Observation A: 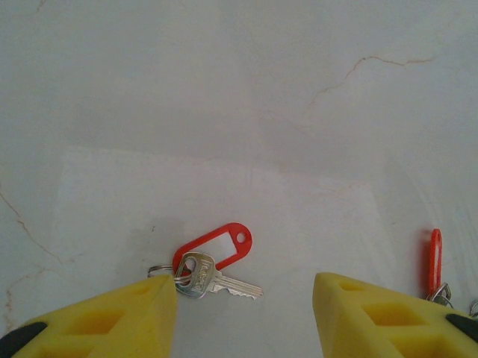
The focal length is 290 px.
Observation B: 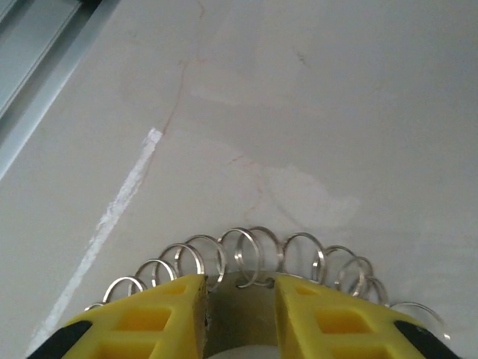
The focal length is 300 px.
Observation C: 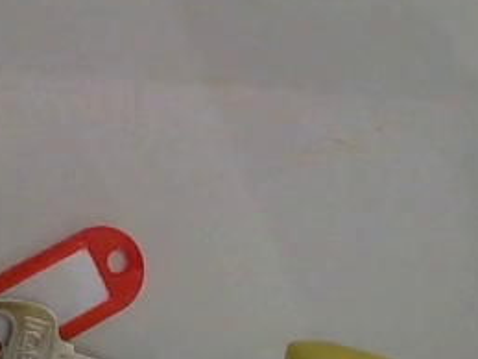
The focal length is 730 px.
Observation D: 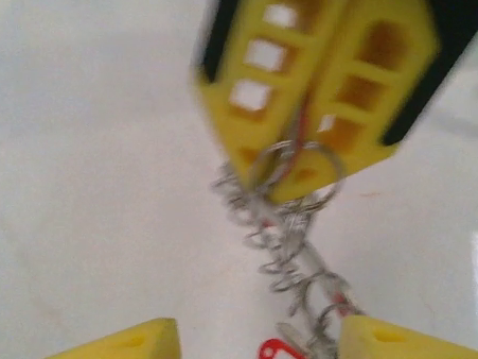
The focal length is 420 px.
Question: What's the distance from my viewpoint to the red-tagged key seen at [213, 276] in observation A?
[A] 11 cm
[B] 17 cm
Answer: [B]

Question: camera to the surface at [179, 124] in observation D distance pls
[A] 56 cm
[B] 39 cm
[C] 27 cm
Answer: [B]

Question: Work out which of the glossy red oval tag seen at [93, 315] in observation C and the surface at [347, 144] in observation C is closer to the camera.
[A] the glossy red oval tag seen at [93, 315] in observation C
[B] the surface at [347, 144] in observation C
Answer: [A]

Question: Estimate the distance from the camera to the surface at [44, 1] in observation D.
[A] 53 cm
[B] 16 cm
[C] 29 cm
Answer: [A]

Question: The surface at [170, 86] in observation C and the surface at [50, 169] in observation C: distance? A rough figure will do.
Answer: 4 cm

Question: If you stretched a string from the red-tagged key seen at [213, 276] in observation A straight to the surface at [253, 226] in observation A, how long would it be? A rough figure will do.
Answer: 4 cm

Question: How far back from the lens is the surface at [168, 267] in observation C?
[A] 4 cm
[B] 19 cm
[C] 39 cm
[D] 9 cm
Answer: [B]

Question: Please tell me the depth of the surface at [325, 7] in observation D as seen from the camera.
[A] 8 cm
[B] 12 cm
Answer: [A]

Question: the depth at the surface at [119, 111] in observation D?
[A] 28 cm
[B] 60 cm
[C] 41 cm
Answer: [C]

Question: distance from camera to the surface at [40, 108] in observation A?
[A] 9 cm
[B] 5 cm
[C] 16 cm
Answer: [C]

